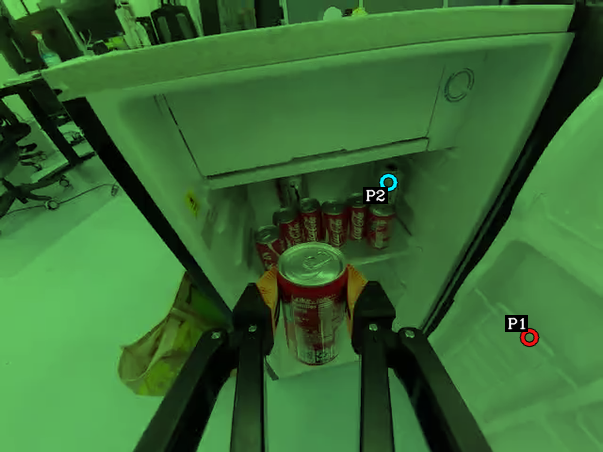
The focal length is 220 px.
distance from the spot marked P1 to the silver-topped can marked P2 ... 34.4cm.
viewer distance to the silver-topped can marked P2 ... 49.1cm.
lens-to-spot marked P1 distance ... 25.4cm.
